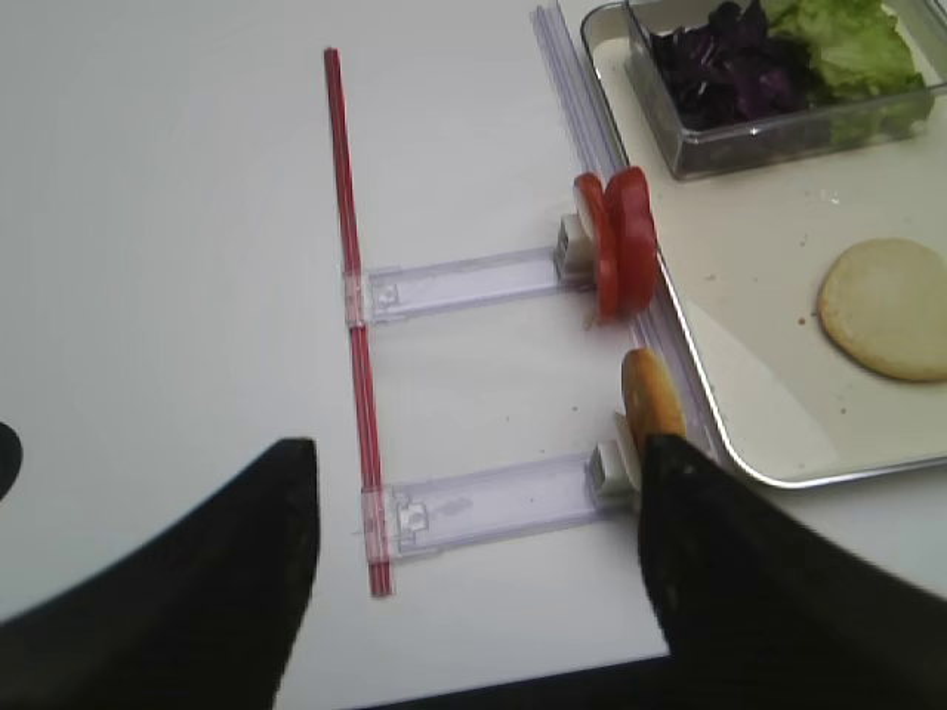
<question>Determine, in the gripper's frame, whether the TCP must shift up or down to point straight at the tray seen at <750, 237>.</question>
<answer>Down.</answer>
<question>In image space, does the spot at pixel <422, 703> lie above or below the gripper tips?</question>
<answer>Below.</answer>
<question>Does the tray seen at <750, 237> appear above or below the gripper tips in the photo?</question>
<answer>Above.</answer>
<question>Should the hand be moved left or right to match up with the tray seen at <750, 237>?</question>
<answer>Right.</answer>
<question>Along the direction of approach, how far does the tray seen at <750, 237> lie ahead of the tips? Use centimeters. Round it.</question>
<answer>About 34 cm.</answer>
